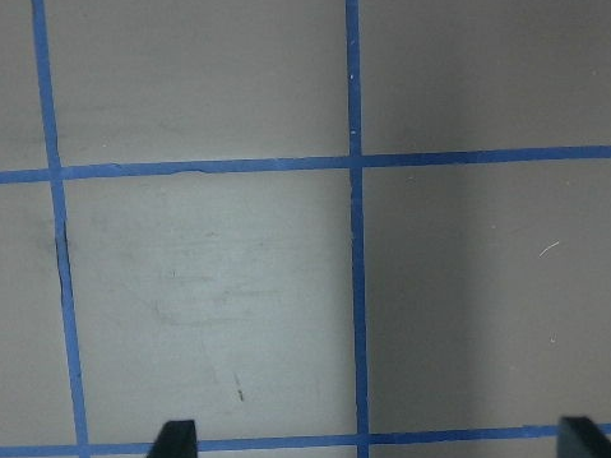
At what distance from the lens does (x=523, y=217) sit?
47.7 cm

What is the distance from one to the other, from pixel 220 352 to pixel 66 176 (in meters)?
0.191

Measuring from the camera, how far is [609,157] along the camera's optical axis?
467 mm

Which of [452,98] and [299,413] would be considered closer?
[452,98]

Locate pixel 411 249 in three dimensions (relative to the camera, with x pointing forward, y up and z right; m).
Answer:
(0.484, -0.017, 0.087)

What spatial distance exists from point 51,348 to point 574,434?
0.467m

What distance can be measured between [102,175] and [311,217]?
172 mm

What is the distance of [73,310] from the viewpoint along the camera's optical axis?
0.502 metres

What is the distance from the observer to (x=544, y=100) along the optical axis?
0.461 m

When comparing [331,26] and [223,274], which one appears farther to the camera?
[223,274]

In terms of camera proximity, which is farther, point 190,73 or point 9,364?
point 9,364

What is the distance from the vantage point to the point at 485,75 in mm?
459

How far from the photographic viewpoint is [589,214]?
0.475 m

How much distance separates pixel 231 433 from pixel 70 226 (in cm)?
22.1

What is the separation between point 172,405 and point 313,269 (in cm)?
16.9

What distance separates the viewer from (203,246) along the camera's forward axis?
48.9 centimetres

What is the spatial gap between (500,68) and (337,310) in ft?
0.775

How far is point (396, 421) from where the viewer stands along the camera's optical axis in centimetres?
51.0

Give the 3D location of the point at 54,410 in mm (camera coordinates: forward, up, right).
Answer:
(517, -155, -215)

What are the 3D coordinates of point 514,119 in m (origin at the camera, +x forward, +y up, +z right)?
(0.464, 0.088, 0.167)

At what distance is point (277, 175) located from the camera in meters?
0.478
